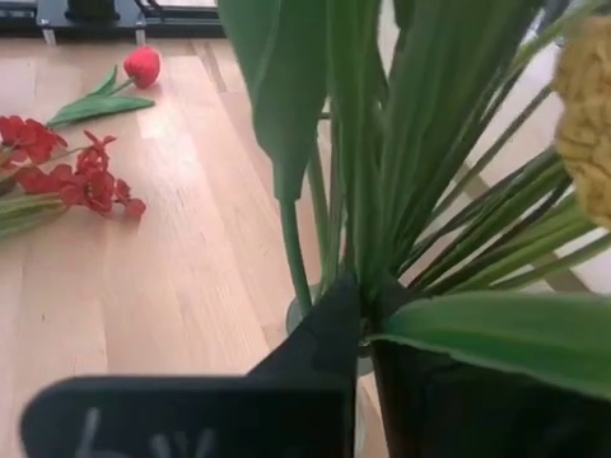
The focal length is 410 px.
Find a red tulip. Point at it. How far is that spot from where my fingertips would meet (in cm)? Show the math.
Where the fingertips would meet: pixel (358, 296), depth ~ 10.9 cm
Red tulip: pixel (141, 66), depth ~ 46.1 cm
Ahead = object depth - fingertip depth = 46.1 - 10.9 = 35.2 cm
Right of the fingertips ~ -20.9 cm
Down from the fingertips ~ -19.8 cm
Distance = sqrt(ahead**2 + right**2 + down**2) = sqrt(35.2**2 + (-20.9)**2 + (-19.8)**2) = 45.5 cm
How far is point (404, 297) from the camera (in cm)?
8.8
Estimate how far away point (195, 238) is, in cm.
32.6
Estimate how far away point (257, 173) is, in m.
0.397
